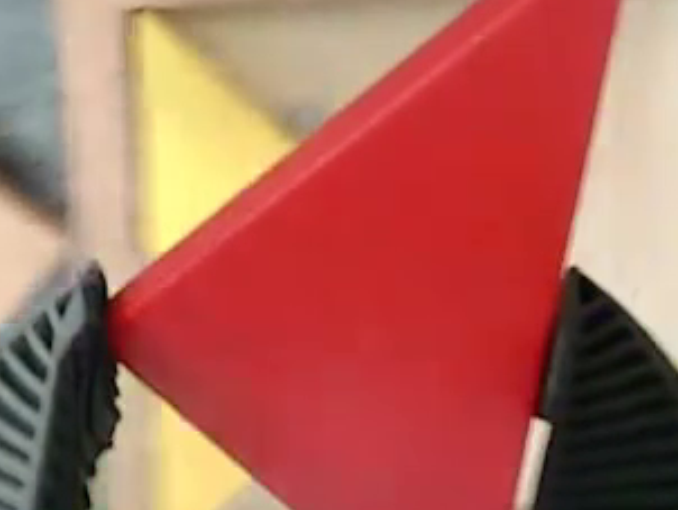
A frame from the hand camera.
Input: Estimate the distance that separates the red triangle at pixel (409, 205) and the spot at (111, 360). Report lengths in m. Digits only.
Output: 0.038
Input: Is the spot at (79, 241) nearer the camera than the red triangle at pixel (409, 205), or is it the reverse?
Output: red triangle at pixel (409, 205)
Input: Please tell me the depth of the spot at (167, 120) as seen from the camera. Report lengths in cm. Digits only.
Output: 15.1
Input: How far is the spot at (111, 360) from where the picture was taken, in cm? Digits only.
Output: 11.4
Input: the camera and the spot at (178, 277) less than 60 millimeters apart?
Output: No
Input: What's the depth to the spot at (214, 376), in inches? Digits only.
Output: 4.6
